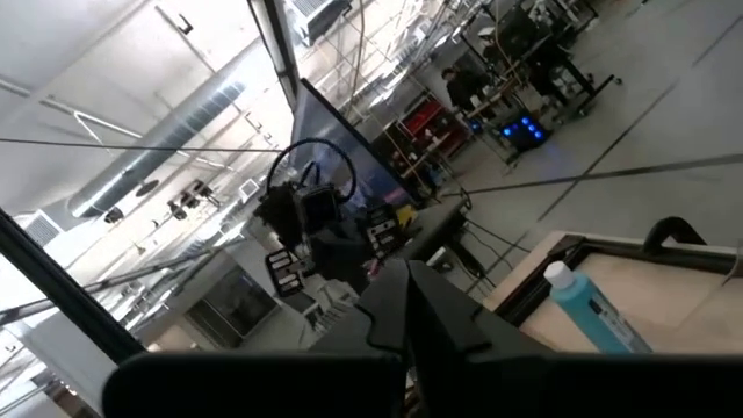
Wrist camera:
which way should the gripper go, right or left, to give the light blue bottle located at (597,318) more room?
=> Left.
What lateral direction should the gripper take to retreat from the white cap located at (558,273)?
=> Left.
Is advancing the gripper 60 cm too little to take its fingertips up to the white cap located at (558,273)? Write 1 for yes and 0 for no.
=> 0
